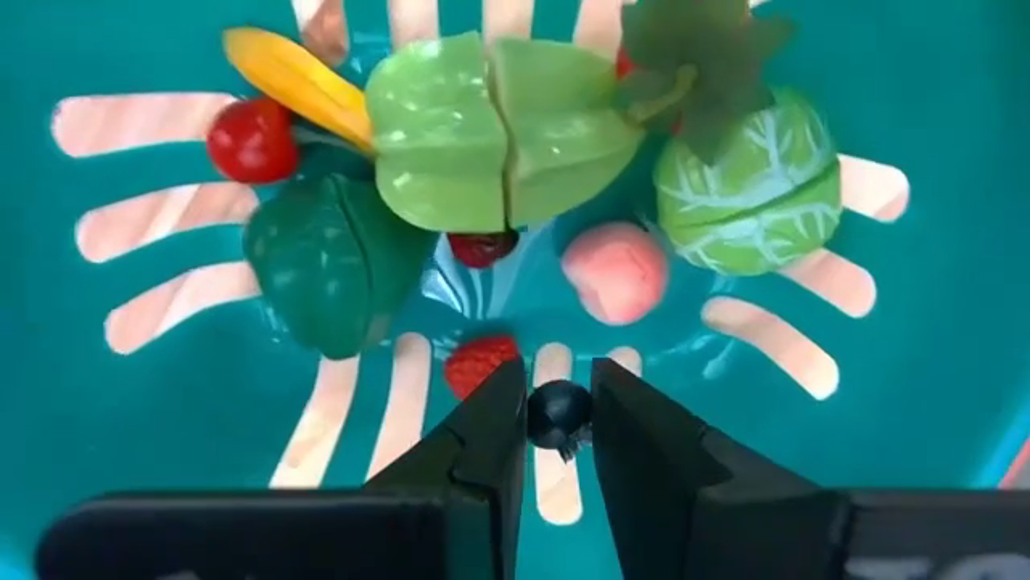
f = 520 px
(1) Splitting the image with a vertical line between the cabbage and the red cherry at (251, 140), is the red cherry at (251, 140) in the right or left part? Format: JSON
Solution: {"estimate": "left"}
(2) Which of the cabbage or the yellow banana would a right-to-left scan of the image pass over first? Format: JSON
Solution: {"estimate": "the cabbage"}
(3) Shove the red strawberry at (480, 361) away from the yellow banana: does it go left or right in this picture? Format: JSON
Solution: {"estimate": "right"}
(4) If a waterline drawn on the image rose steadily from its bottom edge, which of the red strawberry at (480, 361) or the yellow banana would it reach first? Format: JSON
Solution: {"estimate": "the red strawberry"}
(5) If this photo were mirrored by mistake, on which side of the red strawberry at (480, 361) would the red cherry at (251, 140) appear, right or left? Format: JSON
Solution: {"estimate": "right"}
